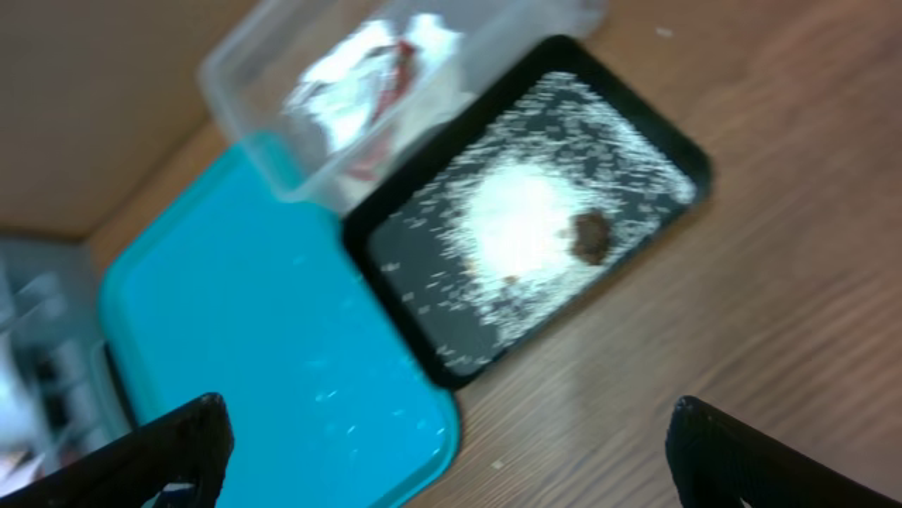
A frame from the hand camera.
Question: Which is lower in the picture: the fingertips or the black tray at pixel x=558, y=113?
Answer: The fingertips

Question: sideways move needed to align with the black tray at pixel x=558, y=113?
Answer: 9.8 centimetres right

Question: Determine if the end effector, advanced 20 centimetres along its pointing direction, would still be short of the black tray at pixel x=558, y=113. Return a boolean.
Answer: True

